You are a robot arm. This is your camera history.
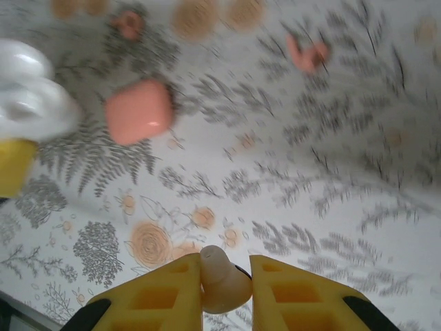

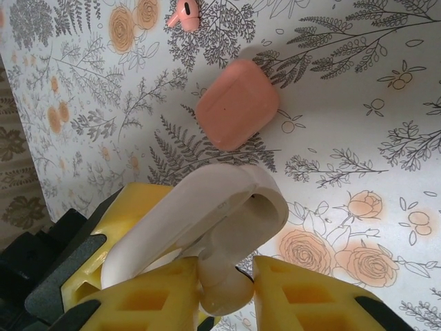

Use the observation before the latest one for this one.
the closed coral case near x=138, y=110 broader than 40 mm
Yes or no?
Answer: yes
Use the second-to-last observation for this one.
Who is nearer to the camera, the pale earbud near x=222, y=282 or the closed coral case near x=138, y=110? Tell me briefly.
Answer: Pretty sure it's the pale earbud.
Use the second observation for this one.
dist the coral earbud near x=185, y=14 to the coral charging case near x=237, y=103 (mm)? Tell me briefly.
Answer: approx 79 mm
